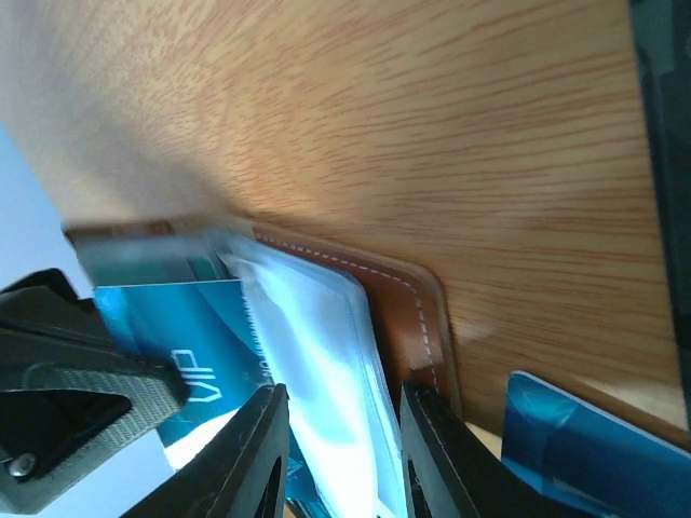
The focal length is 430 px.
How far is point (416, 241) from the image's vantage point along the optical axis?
74 millimetres

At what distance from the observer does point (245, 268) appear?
0.384 feet

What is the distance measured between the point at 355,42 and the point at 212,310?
0.08 metres

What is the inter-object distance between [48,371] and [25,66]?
0.20 m

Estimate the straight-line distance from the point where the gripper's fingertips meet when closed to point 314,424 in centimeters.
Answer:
3.5

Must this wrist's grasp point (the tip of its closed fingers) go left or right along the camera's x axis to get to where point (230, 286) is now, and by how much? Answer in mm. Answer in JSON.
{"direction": "left", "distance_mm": 31}

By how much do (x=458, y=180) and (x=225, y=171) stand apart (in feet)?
0.24

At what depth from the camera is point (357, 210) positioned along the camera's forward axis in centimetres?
8.1

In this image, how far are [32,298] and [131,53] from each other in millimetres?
95

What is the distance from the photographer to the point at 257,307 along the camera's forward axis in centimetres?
11.7

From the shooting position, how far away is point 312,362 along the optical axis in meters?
0.11

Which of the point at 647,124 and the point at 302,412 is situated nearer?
the point at 647,124

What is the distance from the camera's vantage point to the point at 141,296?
0.12 meters

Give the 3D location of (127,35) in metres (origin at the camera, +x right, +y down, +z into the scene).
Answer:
(-0.060, -0.062, 0.117)

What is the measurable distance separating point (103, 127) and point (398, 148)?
0.556 feet

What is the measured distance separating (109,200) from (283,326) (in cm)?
19.4

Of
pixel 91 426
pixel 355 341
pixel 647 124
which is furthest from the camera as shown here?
pixel 91 426

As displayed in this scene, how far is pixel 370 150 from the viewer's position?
0.232ft

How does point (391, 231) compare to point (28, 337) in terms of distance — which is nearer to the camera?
point (391, 231)

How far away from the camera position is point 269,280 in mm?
109

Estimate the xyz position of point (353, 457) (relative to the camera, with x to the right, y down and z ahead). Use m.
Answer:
(0.003, 0.055, 0.115)

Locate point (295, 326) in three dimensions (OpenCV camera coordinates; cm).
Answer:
(-1.2, 1.8, 10.8)

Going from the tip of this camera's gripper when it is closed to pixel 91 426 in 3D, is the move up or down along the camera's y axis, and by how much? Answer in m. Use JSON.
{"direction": "down", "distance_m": 0.024}

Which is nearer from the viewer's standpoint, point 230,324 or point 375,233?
point 375,233

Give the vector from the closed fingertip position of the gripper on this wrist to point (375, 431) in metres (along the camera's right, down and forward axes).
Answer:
(0.007, 0.008, 0.005)

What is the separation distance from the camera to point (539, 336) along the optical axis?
0.210 feet

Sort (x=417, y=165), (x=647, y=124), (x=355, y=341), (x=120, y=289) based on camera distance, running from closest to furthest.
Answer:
1. (x=647, y=124)
2. (x=417, y=165)
3. (x=355, y=341)
4. (x=120, y=289)
